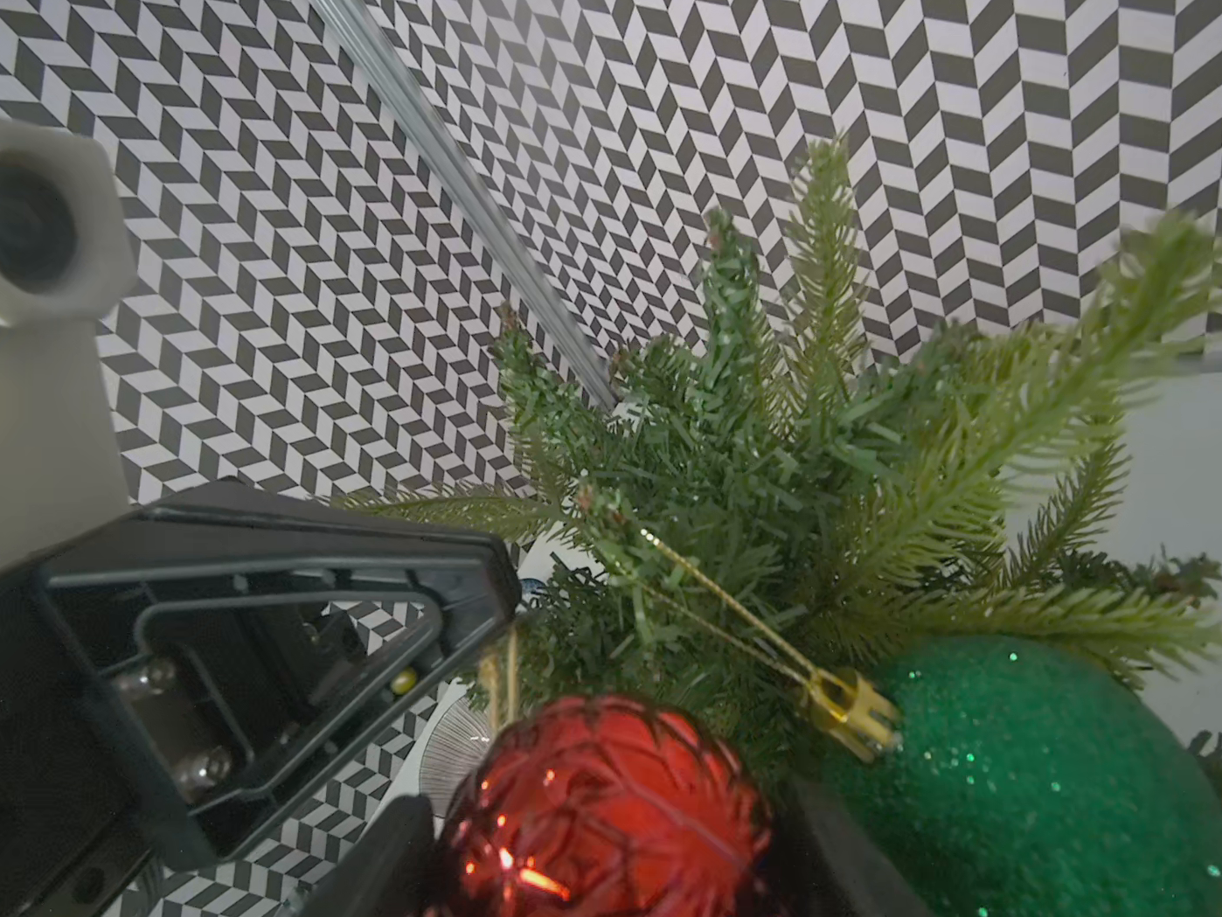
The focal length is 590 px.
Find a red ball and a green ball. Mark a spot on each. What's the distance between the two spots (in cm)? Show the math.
Red ball: pixel (607, 851), depth ≈ 6.8 cm
Green ball: pixel (1033, 815), depth ≈ 9.2 cm
Offset in the image plane ≈ 6.9 cm
Depth offset = 9.2 − 6.8 = 2.4 cm
Straight-line distance = √(offset in the image plane² + depth offset²) = √(6.9² + 2.4²) = 7.3 cm
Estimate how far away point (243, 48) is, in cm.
57.1
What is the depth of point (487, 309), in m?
0.799
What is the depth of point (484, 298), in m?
0.794
